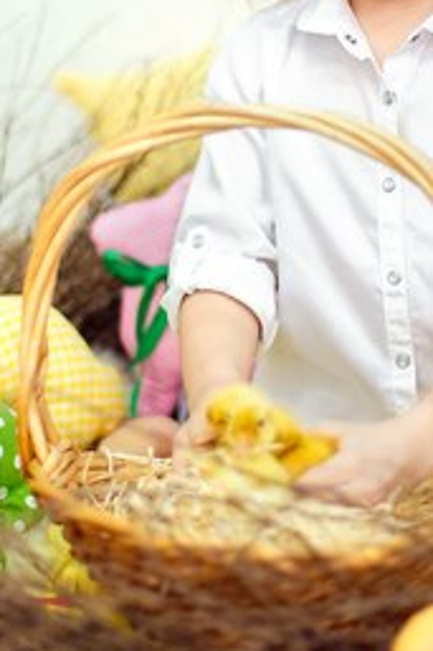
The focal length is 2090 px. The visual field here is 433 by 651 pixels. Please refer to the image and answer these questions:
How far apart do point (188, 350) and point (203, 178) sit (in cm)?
18

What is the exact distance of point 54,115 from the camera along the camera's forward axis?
2576 millimetres

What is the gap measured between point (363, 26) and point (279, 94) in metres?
0.09

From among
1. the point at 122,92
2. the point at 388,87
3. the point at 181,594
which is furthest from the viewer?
the point at 122,92

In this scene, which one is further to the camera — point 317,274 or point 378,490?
point 317,274

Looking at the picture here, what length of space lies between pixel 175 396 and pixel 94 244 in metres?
0.23

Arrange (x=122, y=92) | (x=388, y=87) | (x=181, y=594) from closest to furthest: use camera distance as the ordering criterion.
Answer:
(x=181, y=594)
(x=388, y=87)
(x=122, y=92)

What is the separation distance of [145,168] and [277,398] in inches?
18.7

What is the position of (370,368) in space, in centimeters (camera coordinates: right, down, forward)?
(12, 3, 169)

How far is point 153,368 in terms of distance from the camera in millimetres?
1948

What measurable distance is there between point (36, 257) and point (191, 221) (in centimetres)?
34

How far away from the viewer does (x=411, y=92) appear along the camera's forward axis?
1.64m

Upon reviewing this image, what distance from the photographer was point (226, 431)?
1373 mm

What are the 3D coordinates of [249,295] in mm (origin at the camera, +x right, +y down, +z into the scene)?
(26, -24, 1643)

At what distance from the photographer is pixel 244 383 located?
150cm

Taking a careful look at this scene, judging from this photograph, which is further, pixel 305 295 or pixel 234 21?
pixel 234 21

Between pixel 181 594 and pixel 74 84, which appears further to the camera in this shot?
pixel 74 84

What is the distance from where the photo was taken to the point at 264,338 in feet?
5.48

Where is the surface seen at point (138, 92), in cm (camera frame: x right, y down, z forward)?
(-9, -26, 230)

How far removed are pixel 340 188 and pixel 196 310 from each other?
6.1 inches

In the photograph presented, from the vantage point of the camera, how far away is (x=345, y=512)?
4.40 feet

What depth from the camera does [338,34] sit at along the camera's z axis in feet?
5.41

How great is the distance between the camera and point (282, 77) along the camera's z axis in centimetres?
169
